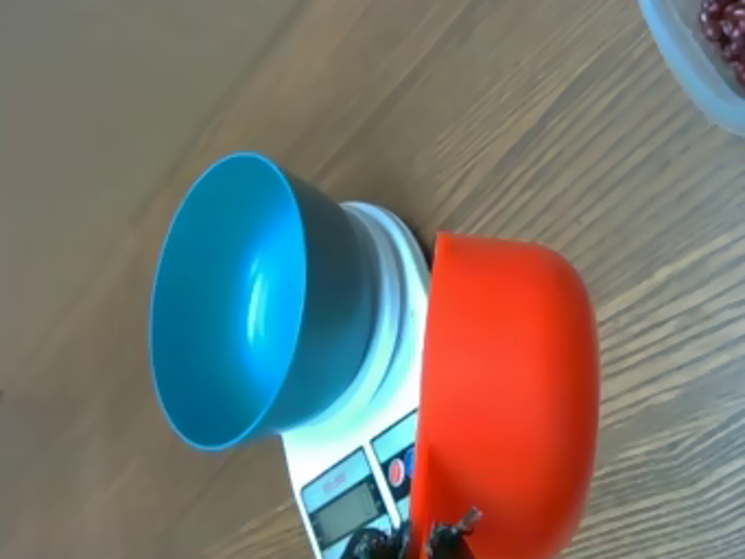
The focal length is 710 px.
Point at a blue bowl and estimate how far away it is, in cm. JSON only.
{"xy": [265, 271], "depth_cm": 46.5}
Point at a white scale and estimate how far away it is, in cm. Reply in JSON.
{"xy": [352, 450], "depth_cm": 42.0}
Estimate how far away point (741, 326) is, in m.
0.296
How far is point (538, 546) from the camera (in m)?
0.112
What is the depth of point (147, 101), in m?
0.621
